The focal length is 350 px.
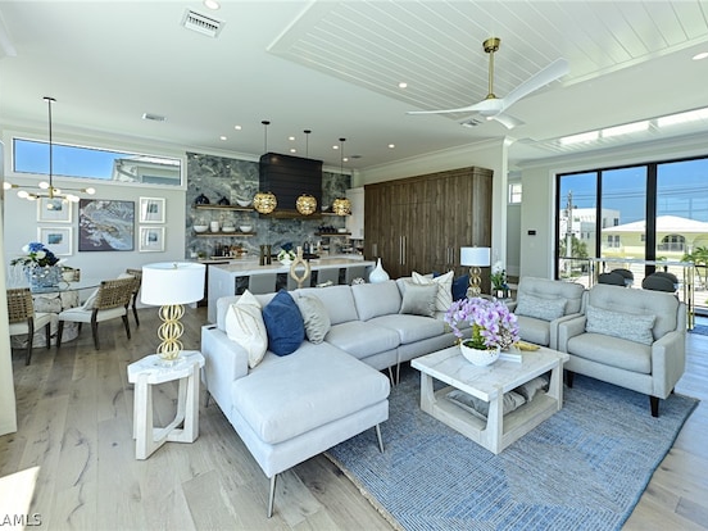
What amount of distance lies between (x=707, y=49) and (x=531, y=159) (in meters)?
4.69

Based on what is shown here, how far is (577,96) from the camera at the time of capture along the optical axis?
4.23m

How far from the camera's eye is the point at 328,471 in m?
2.18

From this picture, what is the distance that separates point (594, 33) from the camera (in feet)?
9.75

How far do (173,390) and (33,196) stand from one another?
403 centimetres

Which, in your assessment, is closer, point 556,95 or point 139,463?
point 139,463

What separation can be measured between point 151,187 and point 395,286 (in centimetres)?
535

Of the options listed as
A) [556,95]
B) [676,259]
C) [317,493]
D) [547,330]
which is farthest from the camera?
[676,259]

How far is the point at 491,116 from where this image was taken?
3.16m

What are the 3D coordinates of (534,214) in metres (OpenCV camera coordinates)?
(4.17, -1.17, 7.92)

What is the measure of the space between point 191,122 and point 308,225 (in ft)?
12.4

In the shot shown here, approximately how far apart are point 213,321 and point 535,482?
4677 mm

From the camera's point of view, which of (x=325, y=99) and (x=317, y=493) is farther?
(x=325, y=99)

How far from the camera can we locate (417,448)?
7.75 ft

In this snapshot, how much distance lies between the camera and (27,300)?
381 cm

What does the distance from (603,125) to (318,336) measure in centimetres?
556

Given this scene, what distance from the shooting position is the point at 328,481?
2094mm

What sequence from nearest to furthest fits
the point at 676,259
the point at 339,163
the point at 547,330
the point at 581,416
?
the point at 581,416 < the point at 547,330 < the point at 676,259 < the point at 339,163

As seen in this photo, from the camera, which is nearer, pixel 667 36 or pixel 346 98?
pixel 667 36

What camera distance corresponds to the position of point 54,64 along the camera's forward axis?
375cm

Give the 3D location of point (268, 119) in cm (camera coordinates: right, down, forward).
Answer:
(-129, -221, 535)

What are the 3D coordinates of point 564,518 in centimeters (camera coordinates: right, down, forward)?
(110, 132, 178)

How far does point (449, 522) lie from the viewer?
5.77ft
